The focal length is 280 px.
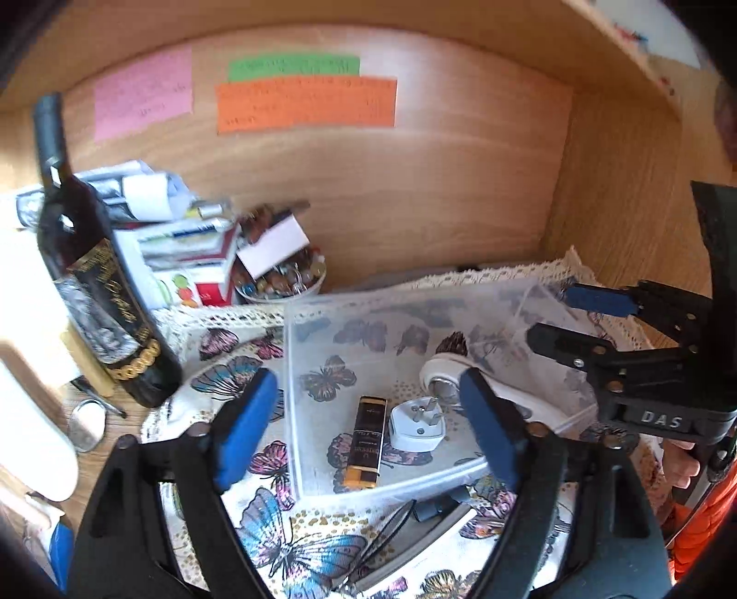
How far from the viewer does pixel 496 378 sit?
25.4 centimetres

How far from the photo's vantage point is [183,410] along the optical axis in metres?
0.197

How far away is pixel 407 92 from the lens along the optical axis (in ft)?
0.883

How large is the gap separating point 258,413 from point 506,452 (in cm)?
8.4

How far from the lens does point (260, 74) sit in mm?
216

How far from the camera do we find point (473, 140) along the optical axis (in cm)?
32.5

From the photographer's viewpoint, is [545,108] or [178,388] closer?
[178,388]

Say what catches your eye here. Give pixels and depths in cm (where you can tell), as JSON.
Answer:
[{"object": "clear plastic bin", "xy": [295, 369]}, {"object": "white plug adapter", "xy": [417, 426], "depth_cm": 18.4}, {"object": "small spiky brown cone", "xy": [454, 343], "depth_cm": 26.1}, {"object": "black-and-gold lighter", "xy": [364, 443], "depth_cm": 18.9}, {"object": "butterfly-print cloth", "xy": [286, 544]}, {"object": "dark wine bottle", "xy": [102, 286]}]

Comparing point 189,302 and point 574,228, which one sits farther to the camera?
point 574,228

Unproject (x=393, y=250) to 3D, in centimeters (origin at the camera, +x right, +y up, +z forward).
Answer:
(3.5, 6.8, 40.0)

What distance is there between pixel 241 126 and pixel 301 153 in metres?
0.080

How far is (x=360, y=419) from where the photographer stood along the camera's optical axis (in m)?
0.205

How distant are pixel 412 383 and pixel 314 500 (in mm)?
158

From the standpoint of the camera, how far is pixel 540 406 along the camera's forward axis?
19.0cm

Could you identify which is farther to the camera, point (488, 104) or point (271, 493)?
point (488, 104)

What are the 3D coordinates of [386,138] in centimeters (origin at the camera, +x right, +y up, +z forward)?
(2.1, 19.2, 30.2)

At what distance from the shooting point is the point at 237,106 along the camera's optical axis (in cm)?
23.2

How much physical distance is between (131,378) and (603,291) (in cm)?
38.2
